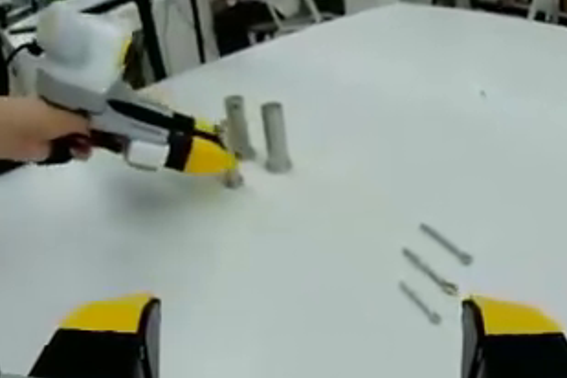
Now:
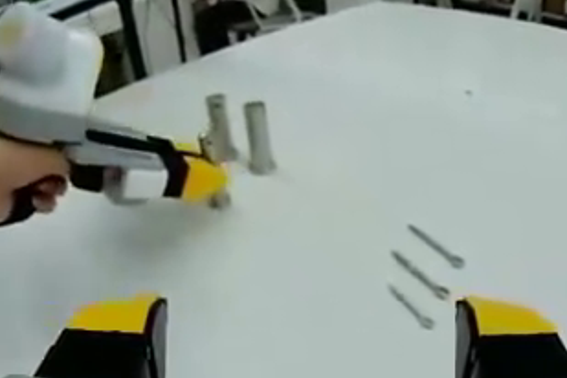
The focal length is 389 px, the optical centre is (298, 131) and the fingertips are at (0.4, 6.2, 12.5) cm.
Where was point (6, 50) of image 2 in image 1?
[44, 36]
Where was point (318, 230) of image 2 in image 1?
[331, 226]
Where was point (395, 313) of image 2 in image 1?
[404, 309]
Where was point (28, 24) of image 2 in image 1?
[60, 17]
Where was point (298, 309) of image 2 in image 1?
[308, 302]
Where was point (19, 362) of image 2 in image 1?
[34, 346]
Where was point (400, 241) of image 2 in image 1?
[411, 238]
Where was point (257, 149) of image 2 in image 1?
[274, 149]
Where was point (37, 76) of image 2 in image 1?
[67, 58]
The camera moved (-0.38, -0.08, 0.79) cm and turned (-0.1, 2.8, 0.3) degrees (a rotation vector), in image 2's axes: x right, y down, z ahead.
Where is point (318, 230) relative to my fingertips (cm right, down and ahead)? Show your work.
Match in image 1: (331, 226)
Lens distortion: small
Without the rotation = (331, 226) rotated by (0.1, -2.8, -0.3) degrees = (312, 225)
Parallax in x = 312 - 318 = -6 px, too small to triangulate
Depth ≈ 28.2 cm
Right of the camera = (x - centre x) · depth / focal length = (318 - 298) · 28.2 / 389 = 1.4 cm
Down from the camera = (y - centre y) · depth / focal length = (230 - 131) · 28.2 / 389 = 7.2 cm
From the fingertips = (right, down, depth) - fingertips = (1.4, 7.2, 28.2) - (0.4, 6.2, 12.5) = (1.0, 1.0, 15.7) cm
Between the fingers? no
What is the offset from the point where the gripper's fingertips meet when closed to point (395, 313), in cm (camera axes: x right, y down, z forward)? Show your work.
Match in image 1: (404, 309)
Lens distortion: large, but it mostly cancels out here
Without the rotation = (404, 309) rotated by (0.1, -2.8, -0.3) degrees = (385, 306)
Parallax in x = 385 - 395 = -10 px
Pixels from centre = 385 - 298 = 87 px
Depth = (focal length · move right - pixels from centre · move ahead) / parallax = (389 · (-0.38) - 87 · 0.79) / (-10) = (-147.82 - 68.73) / (-10) = -216.55 / (-10) = 21.7 cm
Right of the camera ≈ 6.0 cm
Down from the camera ≈ 11.2 cm
From the fingertips = (right, down, depth) - fingertips = (6.0, 11.2, 21.7) - (0.4, 6.2, 12.5) = (5.6, 5.0, 9.2) cm
Between the fingers? no
